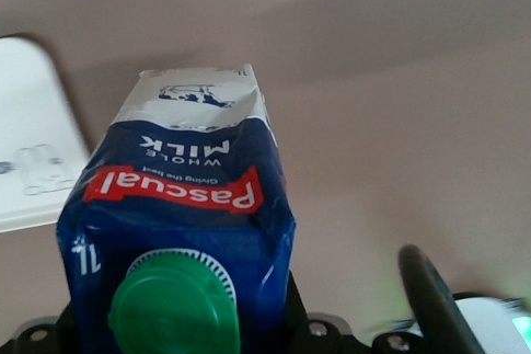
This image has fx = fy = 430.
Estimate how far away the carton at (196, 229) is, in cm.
9.6
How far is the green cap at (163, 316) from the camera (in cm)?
9.2
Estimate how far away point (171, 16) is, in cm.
39.5
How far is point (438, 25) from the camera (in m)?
0.41
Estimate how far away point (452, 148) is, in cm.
47.6
